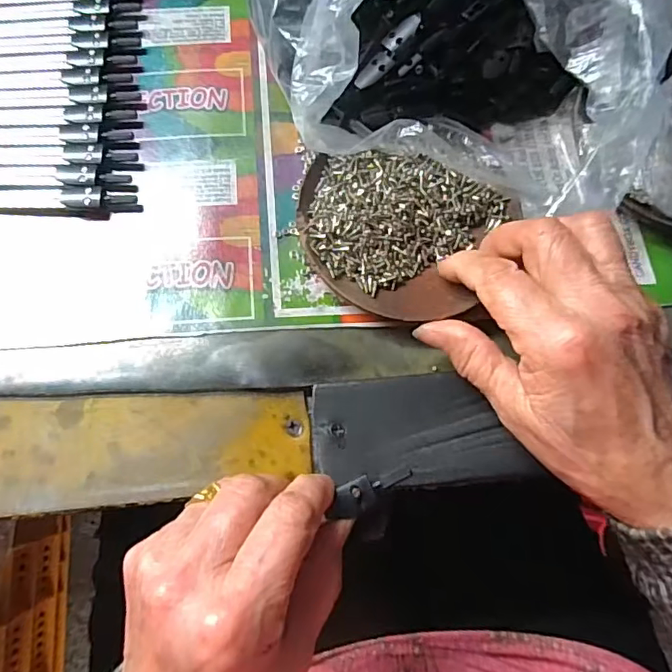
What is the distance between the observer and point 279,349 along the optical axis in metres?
0.269

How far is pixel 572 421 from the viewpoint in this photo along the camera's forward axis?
219 mm

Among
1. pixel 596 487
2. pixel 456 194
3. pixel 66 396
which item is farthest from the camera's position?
pixel 456 194

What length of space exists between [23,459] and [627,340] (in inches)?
10.61

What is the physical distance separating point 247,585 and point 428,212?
0.192 meters

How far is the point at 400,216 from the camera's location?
0.897 ft

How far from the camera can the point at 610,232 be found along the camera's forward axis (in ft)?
0.766

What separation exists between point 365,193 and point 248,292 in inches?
3.17

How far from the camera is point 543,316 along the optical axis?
217mm

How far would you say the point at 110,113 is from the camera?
28.7cm

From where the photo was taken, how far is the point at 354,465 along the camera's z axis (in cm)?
25.7

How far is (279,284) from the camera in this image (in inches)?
11.06

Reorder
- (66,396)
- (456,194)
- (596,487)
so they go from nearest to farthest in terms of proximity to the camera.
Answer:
1. (596,487)
2. (66,396)
3. (456,194)

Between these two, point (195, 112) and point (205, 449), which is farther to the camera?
point (195, 112)

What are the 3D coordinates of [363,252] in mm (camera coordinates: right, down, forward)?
(13, -45, 274)

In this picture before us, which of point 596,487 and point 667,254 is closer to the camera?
point 596,487

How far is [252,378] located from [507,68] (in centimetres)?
22.9

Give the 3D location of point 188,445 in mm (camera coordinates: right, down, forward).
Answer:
(-73, 52, 258)

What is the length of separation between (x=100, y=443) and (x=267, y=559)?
0.113 meters

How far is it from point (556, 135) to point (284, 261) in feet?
0.593

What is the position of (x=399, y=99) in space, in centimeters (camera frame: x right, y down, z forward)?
(3.4, -13.1, 28.3)

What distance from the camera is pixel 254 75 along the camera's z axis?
309 mm
